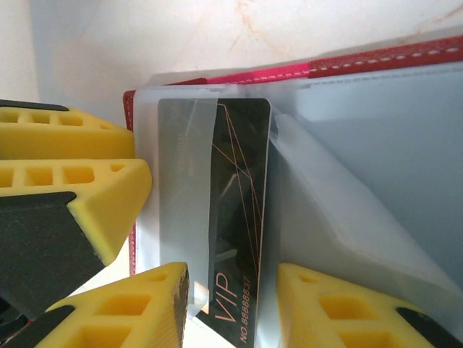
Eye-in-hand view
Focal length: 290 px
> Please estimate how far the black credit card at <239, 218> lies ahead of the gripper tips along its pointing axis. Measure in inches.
0.3 inches.
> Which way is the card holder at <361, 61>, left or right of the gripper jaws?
Right.
